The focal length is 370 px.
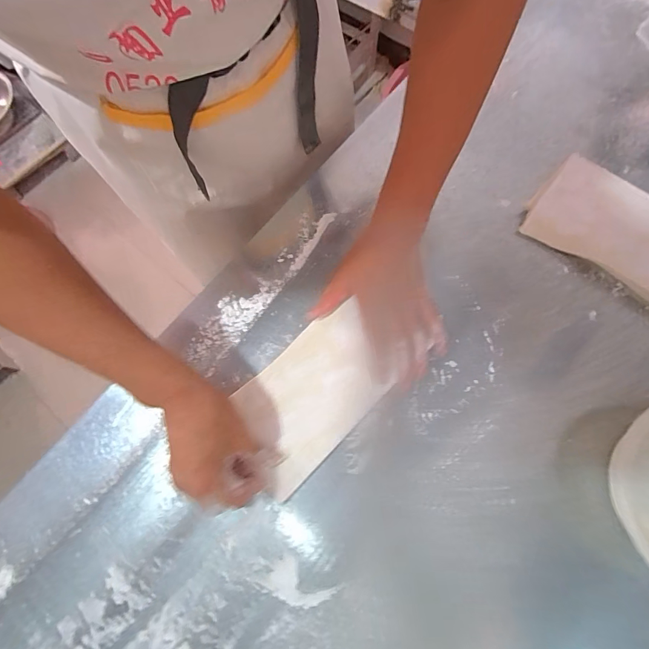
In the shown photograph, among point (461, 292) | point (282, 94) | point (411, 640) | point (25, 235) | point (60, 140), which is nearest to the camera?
point (25, 235)

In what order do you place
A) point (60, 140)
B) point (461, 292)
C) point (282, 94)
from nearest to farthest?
point (282, 94)
point (461, 292)
point (60, 140)

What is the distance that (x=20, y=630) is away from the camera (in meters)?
0.395

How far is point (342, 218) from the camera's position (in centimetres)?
51.5

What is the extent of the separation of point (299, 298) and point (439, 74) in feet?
0.916

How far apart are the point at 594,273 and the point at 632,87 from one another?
1.075ft

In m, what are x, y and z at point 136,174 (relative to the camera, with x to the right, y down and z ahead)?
(-0.240, -0.191, 0.476)

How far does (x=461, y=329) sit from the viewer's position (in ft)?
1.536

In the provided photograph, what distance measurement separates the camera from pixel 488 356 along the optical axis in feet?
1.503

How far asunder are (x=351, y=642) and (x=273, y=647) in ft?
0.264

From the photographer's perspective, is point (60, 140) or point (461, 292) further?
point (60, 140)

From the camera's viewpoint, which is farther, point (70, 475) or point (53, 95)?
point (70, 475)

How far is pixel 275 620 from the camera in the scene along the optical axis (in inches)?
15.30

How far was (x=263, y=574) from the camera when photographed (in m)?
0.401

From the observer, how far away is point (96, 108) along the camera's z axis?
0.379 metres

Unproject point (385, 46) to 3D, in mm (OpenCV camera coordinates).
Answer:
(254, -1161, 1556)

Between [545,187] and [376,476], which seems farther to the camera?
[545,187]

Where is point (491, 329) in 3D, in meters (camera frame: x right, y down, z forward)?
(0.210, 0.006, 0.468)

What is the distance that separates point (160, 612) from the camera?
15.61 inches

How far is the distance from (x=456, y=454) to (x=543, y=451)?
0.105 metres

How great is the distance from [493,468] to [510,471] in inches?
0.80

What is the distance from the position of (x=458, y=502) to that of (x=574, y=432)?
0.528 ft

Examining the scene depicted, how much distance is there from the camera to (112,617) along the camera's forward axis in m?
0.395
